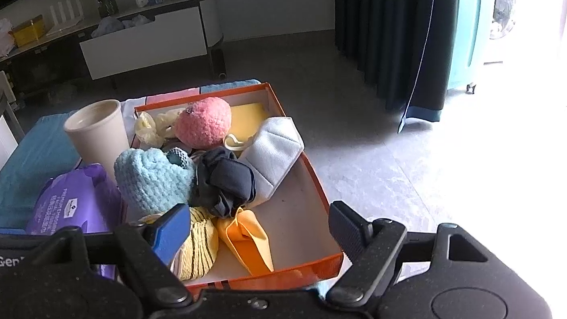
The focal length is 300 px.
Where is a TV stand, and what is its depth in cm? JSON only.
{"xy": [145, 42], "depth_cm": 126.3}
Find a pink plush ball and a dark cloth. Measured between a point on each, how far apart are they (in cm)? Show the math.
Pink plush ball: pixel (202, 121), depth ≈ 37.6 cm
Dark cloth: pixel (225, 180), depth ≈ 28.1 cm
Gap in the image plane ≈ 7.3 cm
Depth gap = 37.6 - 28.1 = 9.5 cm
Total distance = √(gap in the image plane² + depth gap²) = √(7.3² + 9.5²) = 12.0 cm
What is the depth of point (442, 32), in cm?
81.6
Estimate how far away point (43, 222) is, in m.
0.25
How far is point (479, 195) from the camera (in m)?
0.76
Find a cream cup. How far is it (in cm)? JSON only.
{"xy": [98, 129], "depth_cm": 33.9}
